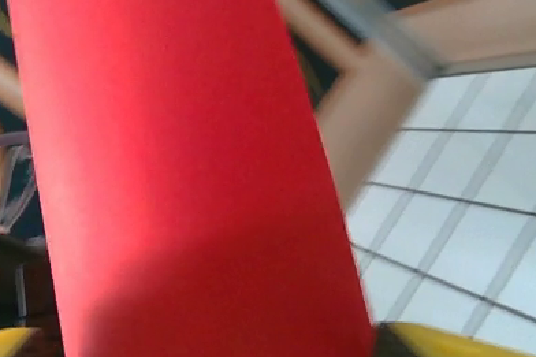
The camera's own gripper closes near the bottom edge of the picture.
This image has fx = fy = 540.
Q1. Compute the displacement from the fingertips to the red sheet at (215, 322) in the end-effector frame. [mm]
A1. right: 1 millimeter, up: 9 millimeters, back: 2 millimeters

